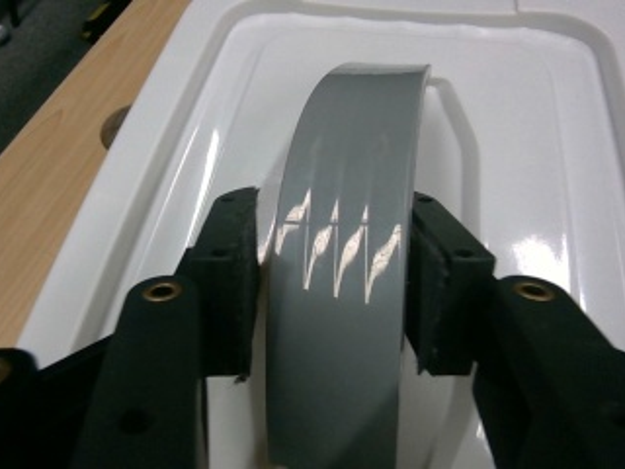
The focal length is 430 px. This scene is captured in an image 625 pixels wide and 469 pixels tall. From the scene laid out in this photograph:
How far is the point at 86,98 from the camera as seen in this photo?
32.7 centimetres

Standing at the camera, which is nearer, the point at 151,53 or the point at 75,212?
the point at 75,212

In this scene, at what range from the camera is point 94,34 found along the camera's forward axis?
52.92 inches

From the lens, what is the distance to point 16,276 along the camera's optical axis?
0.26m

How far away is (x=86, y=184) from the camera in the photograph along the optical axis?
0.29 m

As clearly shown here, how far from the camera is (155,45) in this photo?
352 mm

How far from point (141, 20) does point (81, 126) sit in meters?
0.12

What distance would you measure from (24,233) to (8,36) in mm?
1582

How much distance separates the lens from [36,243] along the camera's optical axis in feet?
0.88

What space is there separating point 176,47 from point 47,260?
17.5 cm

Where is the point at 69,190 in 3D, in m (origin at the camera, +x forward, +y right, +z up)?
(0.287, -0.170, 0.031)

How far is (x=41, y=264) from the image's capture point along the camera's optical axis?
26.0 cm

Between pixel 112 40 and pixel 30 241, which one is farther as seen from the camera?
pixel 112 40

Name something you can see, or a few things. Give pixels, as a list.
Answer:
- lid (553, 176)
- arched grey handle (348, 196)

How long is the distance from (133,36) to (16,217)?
18.6cm

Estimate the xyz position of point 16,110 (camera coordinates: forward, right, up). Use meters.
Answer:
(1.248, -0.907, 0.380)

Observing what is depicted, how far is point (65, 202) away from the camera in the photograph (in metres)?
0.28

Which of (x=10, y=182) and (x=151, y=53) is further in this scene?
(x=151, y=53)
